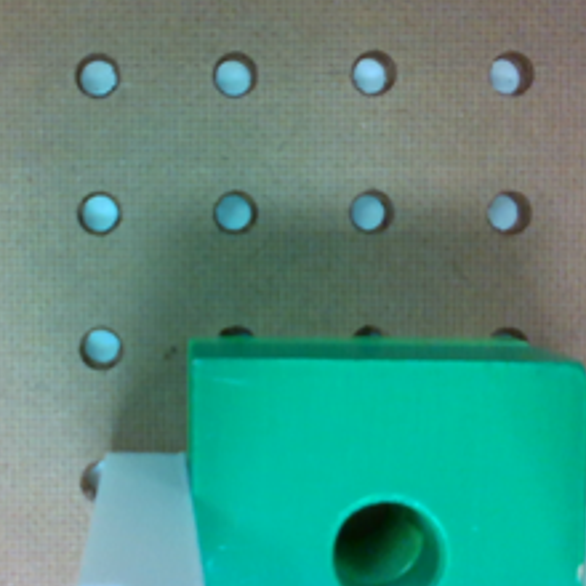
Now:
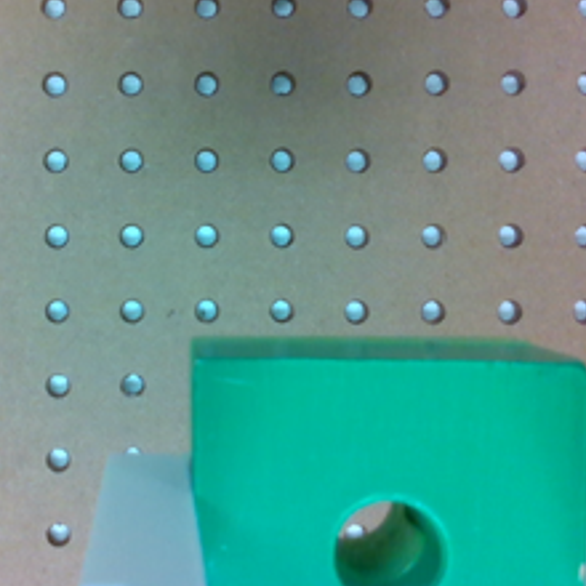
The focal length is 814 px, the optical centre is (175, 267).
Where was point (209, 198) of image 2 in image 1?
[239, 144]
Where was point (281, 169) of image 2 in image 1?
[369, 90]
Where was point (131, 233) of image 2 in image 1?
[99, 207]
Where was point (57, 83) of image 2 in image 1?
out of view
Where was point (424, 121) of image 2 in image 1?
out of view
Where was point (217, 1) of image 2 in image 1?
out of view
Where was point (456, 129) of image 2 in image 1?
out of view
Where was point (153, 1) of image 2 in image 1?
out of view
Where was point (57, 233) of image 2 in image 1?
out of view
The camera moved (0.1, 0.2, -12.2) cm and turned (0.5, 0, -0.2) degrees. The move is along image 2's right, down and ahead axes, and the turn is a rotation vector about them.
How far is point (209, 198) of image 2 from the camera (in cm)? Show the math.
In image 1: (239, 144)
Lens distortion: small
Corrected for the turn = (239, 144) rotated by (-0.5, 0, 0.2) degrees = (239, 151)
Parallax in y = 151 − 198 = -47 px
Pixels from centre = 151 − 267 = -116 px
Depth = (focal length × move down − pixels from centre × move ahead) / parallax = (814 × 0.2 − (-116) × (-12.2)) / (-47) = (162.8 − 1415.2) / (-47) = -1252.4 / (-47) = 26.6 cm
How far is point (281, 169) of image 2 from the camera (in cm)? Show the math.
In image 1: (369, 90)
Lens distortion: small
Corrected for the turn = (369, 90) rotated by (-0.5, 0, 0.2) degrees = (369, 98)
Parallax in x = 369 − 281 = 88 px
Pixels from centre = 369 − 175 = 194 px
Depth = (focal length × move right − pixels from centre × move ahead) / parallax = (814 × 0.1 − 194 × (-12.2)) / 88 = (81.4 − (-2366.8)) / 88 = 2448.2 / 88 = 27.8 cm
